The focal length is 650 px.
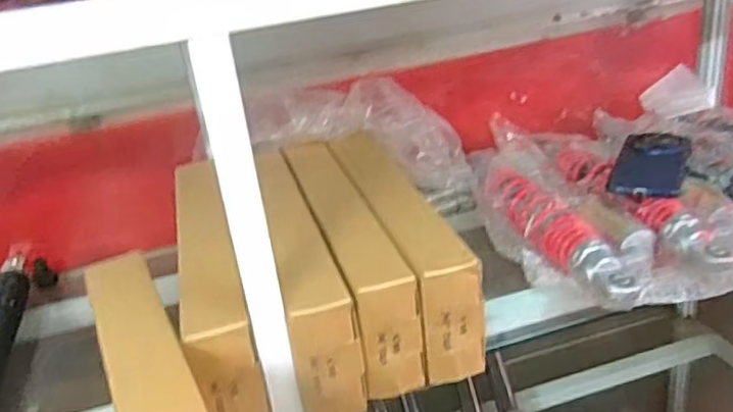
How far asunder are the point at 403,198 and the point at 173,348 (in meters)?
0.283

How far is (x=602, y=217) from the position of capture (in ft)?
2.320

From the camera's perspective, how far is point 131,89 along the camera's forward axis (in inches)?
34.85

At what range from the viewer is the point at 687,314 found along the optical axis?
115.1cm

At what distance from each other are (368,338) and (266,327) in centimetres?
8.5

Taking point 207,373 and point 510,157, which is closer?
point 207,373

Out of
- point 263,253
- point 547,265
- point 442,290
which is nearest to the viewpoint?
point 263,253

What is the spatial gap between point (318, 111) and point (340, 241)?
24.0 cm

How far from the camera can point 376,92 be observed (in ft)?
2.707

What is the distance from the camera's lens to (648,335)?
45.94 inches

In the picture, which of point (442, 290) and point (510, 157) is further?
point (510, 157)

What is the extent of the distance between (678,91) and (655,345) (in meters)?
0.493

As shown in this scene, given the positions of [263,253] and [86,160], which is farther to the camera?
[86,160]

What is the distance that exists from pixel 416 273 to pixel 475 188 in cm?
35.0

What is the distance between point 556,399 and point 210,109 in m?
0.893

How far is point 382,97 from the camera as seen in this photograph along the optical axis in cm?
83.2

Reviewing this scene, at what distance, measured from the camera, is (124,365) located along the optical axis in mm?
457

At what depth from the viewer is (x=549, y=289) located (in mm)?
670

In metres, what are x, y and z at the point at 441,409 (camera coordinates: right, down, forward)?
(0.114, 0.308, 0.977)

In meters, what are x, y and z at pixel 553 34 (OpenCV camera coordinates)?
(0.286, -0.263, 0.986)

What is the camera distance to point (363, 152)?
78.2cm

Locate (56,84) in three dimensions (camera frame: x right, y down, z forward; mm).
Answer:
(-402, -158, 838)

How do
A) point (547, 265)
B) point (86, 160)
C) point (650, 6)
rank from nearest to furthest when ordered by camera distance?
point (547, 265) < point (86, 160) < point (650, 6)
